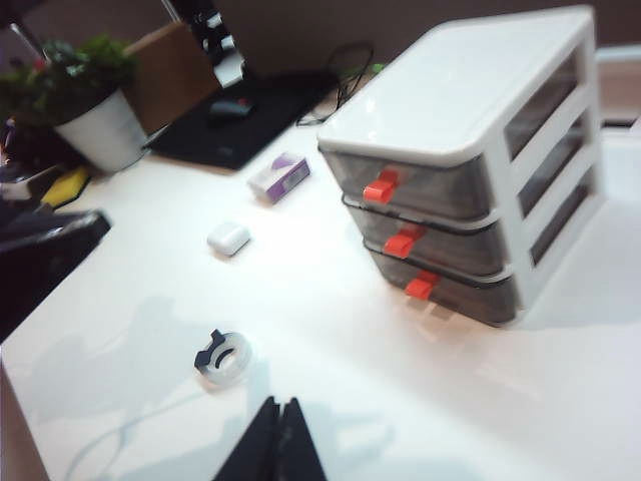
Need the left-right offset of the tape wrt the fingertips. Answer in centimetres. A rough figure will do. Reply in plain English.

It comes to 9 cm to the left.

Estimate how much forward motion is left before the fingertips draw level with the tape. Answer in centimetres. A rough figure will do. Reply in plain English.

Approx. 24 cm.

